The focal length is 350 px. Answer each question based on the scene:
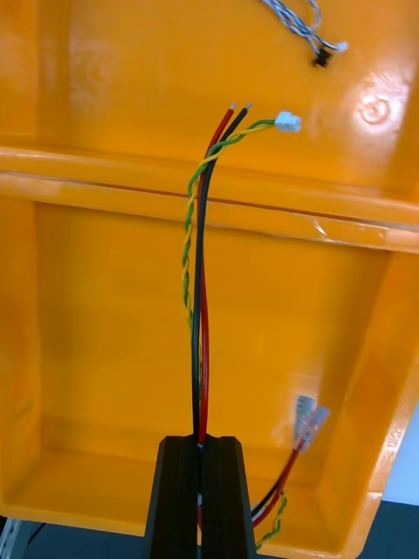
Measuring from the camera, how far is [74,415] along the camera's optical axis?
353 mm

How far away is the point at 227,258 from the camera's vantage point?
0.295 m

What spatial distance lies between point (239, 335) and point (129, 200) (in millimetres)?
162

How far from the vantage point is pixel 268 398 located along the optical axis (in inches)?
13.23

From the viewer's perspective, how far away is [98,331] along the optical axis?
1.056ft

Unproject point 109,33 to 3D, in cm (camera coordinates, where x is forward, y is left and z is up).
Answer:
(24.8, 6.7, 17.9)

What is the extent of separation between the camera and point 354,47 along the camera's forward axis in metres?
0.243

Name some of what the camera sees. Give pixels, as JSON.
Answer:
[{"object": "red-black-yellow cable", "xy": [201, 288]}]

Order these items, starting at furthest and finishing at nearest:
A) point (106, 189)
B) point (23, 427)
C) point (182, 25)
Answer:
point (23, 427), point (182, 25), point (106, 189)

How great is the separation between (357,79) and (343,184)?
0.074m

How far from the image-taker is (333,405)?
336 mm

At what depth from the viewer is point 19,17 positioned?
23.2 cm

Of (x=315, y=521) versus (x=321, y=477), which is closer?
(x=315, y=521)

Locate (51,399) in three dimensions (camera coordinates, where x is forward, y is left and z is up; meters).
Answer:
(0.349, 0.153, -0.123)

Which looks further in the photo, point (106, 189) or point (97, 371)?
point (97, 371)

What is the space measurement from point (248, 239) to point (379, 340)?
14.3cm

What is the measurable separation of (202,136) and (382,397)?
0.255 m

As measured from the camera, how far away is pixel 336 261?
0.292 metres
